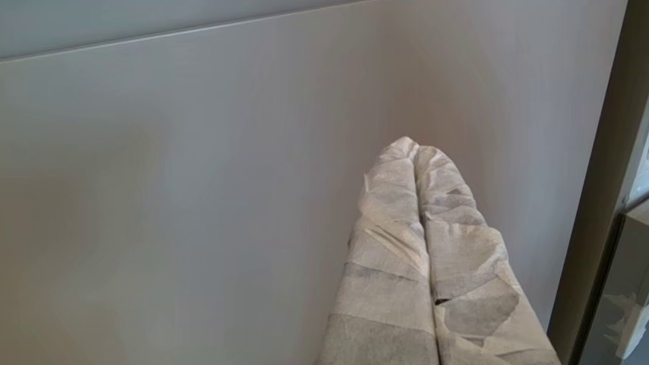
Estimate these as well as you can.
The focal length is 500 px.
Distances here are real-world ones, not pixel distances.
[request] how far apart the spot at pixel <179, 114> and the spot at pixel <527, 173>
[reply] 13.0 inches
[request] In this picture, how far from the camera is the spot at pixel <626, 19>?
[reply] 18.4 inches
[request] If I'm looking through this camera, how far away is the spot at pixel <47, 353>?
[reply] 11.2 inches
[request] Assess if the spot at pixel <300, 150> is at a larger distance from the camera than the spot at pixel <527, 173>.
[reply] No
